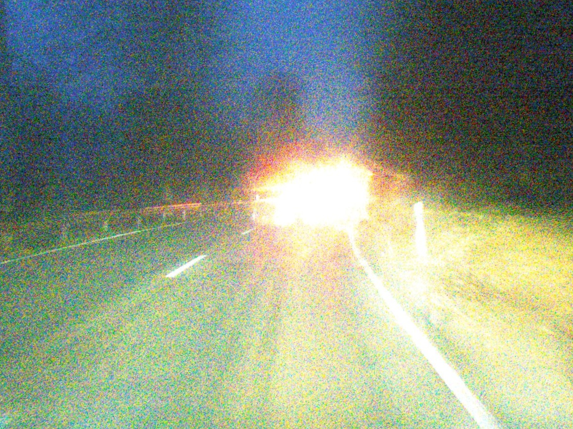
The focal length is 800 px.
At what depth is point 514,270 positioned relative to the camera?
35.8 ft

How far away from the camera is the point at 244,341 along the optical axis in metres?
8.03

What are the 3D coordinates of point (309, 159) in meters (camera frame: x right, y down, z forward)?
(0.91, -2.05, 31.27)

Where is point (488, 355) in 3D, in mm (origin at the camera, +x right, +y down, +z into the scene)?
(1774, 1176, 7024)

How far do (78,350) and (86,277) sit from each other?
5.39 meters

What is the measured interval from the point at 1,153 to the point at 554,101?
1674cm

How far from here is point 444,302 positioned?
31.8ft

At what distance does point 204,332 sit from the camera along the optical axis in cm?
846

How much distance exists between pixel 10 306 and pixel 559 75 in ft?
57.4

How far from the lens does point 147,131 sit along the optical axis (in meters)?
46.4

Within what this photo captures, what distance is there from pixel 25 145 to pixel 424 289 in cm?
1768

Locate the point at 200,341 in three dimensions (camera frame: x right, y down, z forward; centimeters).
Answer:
(-85, 120, 798)

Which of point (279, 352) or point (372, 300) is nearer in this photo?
point (279, 352)

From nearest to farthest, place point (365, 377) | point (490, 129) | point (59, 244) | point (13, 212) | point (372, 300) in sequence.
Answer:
point (365, 377) < point (372, 300) < point (59, 244) < point (13, 212) < point (490, 129)

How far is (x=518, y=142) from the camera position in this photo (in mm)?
26067

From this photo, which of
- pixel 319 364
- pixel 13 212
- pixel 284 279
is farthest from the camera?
pixel 13 212

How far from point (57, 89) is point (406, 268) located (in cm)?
1884

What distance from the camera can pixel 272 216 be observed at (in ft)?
103

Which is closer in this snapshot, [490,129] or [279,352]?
[279,352]

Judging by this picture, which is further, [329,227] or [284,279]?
[329,227]

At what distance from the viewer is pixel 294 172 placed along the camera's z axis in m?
31.2

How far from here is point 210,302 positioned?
10586 mm

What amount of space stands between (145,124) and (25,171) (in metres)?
21.7
